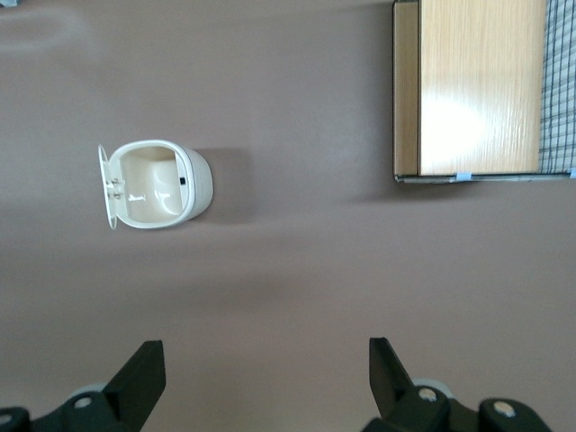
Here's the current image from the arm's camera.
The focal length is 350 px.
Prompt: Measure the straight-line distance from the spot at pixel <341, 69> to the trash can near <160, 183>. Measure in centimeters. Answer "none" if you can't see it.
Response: about 37 centimeters

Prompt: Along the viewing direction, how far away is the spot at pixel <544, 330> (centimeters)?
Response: about 64 centimeters

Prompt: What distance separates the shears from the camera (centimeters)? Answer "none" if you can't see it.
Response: none

